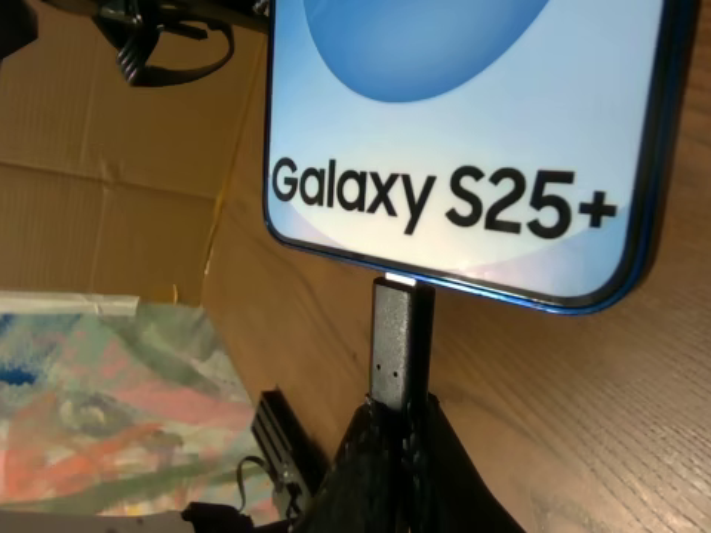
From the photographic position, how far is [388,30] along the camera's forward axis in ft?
0.27

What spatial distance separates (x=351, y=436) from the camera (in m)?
0.08

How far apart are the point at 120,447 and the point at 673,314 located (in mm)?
1041

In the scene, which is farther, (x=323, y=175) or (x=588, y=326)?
(x=588, y=326)

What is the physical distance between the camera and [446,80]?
0.08 metres

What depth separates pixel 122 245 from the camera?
0.81m

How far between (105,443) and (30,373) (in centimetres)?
22.1

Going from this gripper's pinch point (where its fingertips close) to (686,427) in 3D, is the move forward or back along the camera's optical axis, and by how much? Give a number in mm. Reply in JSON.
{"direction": "forward", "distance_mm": 142}

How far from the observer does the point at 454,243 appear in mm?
76

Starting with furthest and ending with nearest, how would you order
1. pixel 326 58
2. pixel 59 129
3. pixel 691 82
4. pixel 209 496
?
pixel 209 496, pixel 59 129, pixel 691 82, pixel 326 58

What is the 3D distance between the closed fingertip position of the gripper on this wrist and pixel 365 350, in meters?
0.38

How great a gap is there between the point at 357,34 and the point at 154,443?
1.11 m

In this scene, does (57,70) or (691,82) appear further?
(57,70)

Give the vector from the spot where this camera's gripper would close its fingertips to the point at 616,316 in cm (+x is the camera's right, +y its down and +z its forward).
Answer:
(14.8, -0.5, 17.7)

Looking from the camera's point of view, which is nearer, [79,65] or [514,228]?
[514,228]

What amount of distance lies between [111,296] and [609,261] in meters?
0.90

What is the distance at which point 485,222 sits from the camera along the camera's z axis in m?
0.07

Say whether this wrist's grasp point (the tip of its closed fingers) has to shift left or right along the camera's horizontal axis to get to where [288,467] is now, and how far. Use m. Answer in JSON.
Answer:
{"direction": "left", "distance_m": 0.076}

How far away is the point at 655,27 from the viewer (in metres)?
0.06

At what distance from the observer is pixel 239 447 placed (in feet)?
3.79

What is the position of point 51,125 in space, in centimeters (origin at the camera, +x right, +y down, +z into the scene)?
(-42.7, -20.0, 69.7)

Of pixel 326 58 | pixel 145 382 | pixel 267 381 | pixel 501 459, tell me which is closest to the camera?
pixel 326 58

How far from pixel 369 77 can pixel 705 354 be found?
243mm

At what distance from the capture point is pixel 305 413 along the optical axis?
0.56 metres

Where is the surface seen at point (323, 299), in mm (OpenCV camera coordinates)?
(-35, 38, 548)

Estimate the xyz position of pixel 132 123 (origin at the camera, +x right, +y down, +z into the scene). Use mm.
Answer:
(-336, -217, 744)
